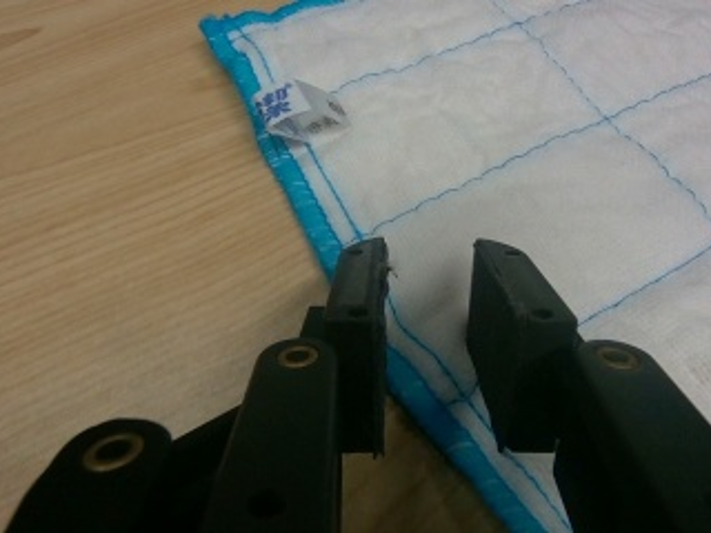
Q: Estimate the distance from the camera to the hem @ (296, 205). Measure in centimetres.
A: 12.7
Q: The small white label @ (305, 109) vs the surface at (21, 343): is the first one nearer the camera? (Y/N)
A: N.
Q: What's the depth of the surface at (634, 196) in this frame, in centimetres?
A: 12.4
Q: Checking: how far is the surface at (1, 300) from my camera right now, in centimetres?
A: 11.8
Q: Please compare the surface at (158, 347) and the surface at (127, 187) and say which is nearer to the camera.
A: surface at (158, 347)
